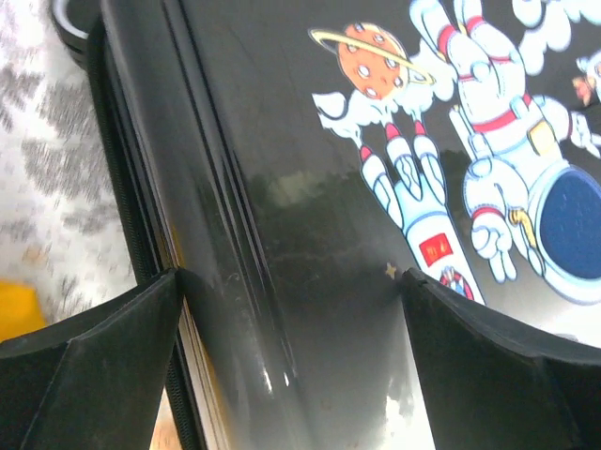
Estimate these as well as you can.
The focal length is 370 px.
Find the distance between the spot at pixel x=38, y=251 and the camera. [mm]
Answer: 279
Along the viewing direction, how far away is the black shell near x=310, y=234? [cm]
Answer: 13.7
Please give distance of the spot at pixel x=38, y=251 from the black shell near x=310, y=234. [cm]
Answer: 25.3
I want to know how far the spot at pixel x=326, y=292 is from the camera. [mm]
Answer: 136
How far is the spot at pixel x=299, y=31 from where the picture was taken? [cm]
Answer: 14.8
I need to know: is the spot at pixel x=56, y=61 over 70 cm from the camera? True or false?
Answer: False.
